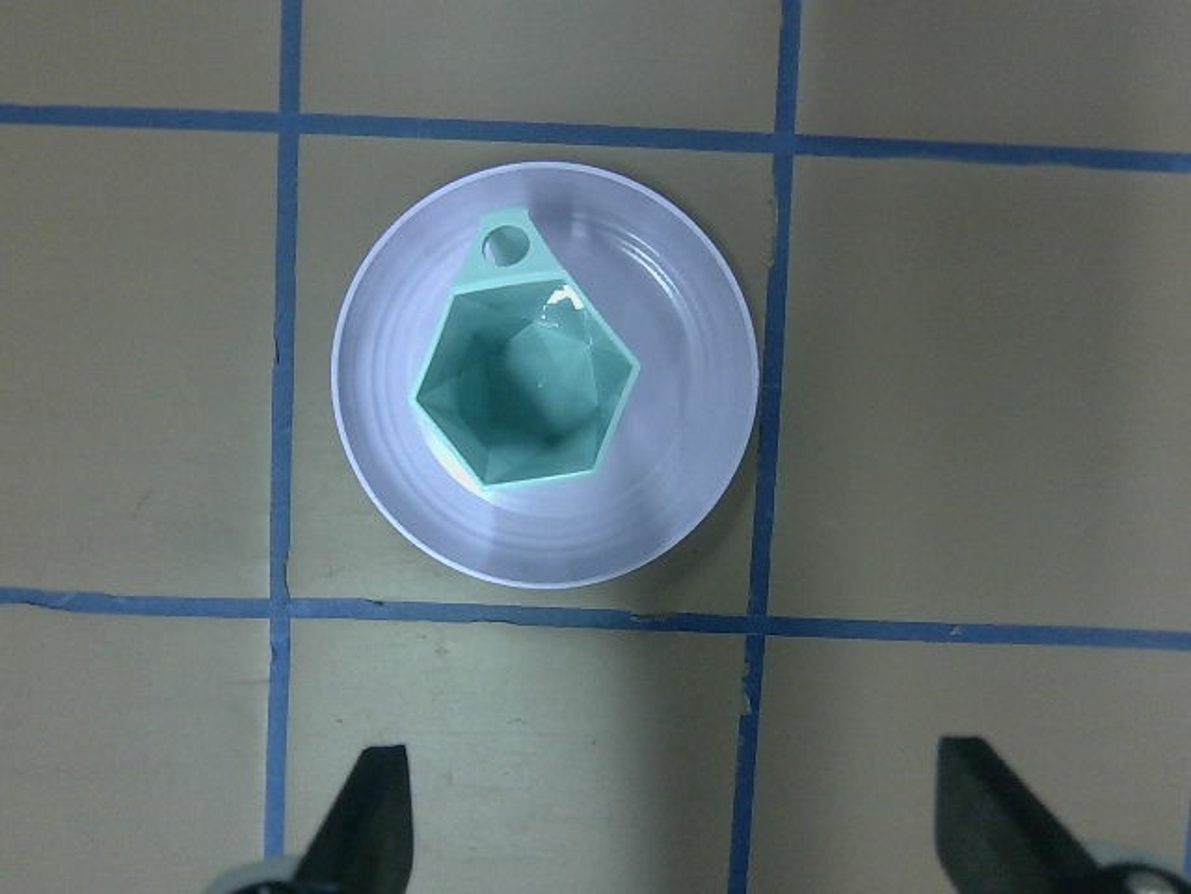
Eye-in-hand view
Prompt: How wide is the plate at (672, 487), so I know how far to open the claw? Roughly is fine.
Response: around 202 mm

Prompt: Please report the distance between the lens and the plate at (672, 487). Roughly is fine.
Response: around 425 mm

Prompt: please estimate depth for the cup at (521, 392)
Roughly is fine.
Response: around 428 mm

